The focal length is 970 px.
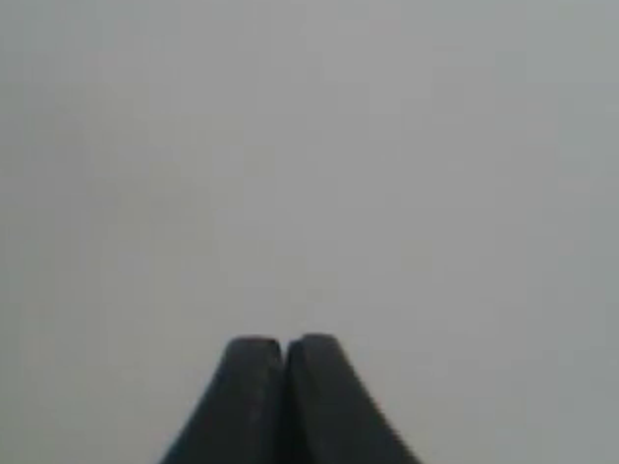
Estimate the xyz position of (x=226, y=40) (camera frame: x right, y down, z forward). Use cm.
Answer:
(-5.0, -11.5, 57.3)

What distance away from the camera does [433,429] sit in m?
0.689

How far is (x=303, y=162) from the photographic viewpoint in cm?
60.6

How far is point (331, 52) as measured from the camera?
0.581 meters

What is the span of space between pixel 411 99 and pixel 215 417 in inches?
20.26

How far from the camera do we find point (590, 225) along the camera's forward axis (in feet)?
2.095

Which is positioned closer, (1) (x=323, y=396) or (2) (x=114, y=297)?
(1) (x=323, y=396)

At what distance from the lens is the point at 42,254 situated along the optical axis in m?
0.615

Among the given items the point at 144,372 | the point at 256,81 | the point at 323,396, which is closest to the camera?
the point at 323,396

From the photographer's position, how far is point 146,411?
0.666 meters

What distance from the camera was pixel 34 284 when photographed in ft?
2.044

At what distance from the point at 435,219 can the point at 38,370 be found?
0.917 feet

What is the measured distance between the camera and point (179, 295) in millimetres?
634

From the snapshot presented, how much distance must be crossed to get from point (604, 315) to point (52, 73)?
15.46 inches

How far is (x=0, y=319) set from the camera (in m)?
0.632

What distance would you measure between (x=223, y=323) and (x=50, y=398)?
12.8 cm

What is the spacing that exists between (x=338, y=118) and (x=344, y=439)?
51.3 centimetres

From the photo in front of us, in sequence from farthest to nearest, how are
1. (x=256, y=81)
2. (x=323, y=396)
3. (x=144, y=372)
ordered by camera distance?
(x=144, y=372), (x=256, y=81), (x=323, y=396)

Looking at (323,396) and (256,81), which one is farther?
(256,81)

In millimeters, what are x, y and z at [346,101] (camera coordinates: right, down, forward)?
(23, -81, 593)

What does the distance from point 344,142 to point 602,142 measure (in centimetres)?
16.3

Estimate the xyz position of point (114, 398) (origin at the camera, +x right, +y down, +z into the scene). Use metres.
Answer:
(-0.131, 0.111, 0.660)
